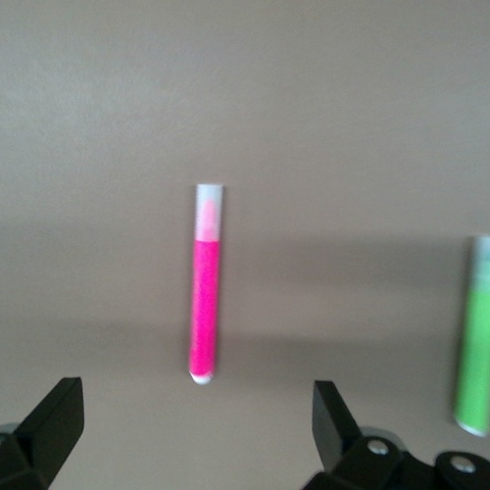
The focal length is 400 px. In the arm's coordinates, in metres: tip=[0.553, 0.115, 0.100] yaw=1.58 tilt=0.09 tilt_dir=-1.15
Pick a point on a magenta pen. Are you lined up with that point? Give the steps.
Magenta pen: at (206, 296)
Where the gripper would land: (223, 312)
Gap right in the picture: about -0.010 m
Gap up in the picture: about 0.012 m
Picture right, in the arm's axes = (cos(yaw), sin(yaw)) = (cos(1.58), sin(1.58)) = (-0.009, 1.000)
Picture up, in the arm's axes = (-sin(yaw), cos(yaw)) = (-1.000, -0.009)
Move = gap right * picture right + gap up * picture up = -0.010 * (-0.009, 1.000) + 0.012 * (-1.000, -0.009) = (-0.012, -0.010) m
New position = tip + move = (0.553, 0.115) + (-0.012, -0.010) = (0.541, 0.105) m
Length of the move = sqrt((-0.012)^2 + (-0.010)^2) = 0.016 m
Lined up (within 0.02 m)? 0.016 < 0.02, so yes
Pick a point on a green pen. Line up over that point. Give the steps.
Green pen: at (483, 338)
Where the gripper would land: (223, 312)
Gap right in the picture: about 0.166 m
Gap up in the picture: about -0.015 m
Picture right, in the arm's axes = (cos(yaw), sin(yaw)) = (cos(1.58), sin(1.58)) = (-0.009, 1.000)
Picture up, in the arm's axes = (-sin(yaw), cos(yaw)) = (-1.000, -0.009)
Move = gap right * picture right + gap up * picture up = 0.166 * (-0.009, 1.000) + (-0.015) * (-1.000, -0.009) = (0.014, 0.166) m
New position = tip + move = (0.553, 0.115) + (0.014, 0.166) = (0.567, 0.281) m
Length of the move = sqrt(0.014^2 + 0.166^2) = 0.167 m
Lined up before the move (within 0.02 m)? 0.167 >= 0.02, so no
